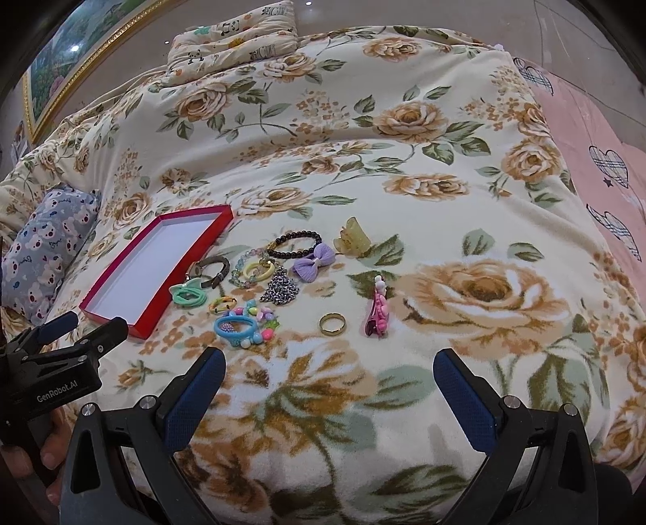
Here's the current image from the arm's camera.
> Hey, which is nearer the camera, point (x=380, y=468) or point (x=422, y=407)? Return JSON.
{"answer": "point (x=380, y=468)"}
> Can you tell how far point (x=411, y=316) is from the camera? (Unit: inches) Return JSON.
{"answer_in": 8.1}
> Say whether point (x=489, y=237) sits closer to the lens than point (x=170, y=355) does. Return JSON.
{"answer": false}
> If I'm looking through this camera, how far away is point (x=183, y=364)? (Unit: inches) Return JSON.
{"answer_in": 7.8}
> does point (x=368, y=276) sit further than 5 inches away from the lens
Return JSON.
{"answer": true}
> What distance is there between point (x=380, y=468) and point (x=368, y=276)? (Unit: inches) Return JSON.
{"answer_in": 7.2}
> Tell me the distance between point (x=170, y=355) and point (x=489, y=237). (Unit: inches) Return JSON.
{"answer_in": 15.4}
